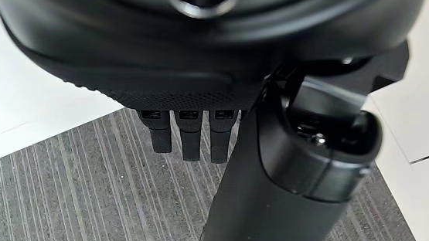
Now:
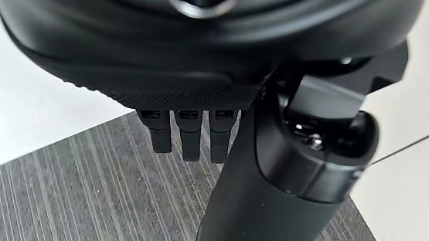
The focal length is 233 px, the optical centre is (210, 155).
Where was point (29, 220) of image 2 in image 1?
[55, 202]
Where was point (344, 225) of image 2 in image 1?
[382, 224]
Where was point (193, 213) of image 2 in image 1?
hidden
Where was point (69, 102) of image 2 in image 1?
hidden
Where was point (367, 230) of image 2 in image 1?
[406, 231]
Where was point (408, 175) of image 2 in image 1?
out of view
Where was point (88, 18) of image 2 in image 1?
on the gripper
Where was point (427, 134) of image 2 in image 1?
out of view
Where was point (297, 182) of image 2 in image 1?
on the gripper
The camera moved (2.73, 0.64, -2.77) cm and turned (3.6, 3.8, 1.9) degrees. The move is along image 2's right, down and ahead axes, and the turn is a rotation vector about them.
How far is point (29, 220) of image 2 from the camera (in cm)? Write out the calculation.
Same point in image 1: (55, 202)
Lens distortion: small
Corrected for the turn = (55, 202) rotated by (-3.6, -3.8, -1.9) degrees = (31, 226)
Parallax in y = 226 - 220 = 6 px, too small to triangulate
Estimated depth ~ 59.1 cm
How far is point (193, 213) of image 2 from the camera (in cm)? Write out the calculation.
Same point in image 1: hidden, so can't triangulate
Estimated depth ~ 57.2 cm
